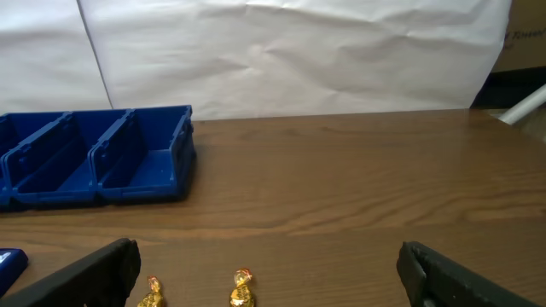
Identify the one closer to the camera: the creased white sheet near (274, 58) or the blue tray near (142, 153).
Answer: blue tray
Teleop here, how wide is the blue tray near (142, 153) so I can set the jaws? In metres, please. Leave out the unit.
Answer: 0.140
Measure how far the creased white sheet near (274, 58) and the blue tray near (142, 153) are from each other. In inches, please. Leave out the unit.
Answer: 12.0
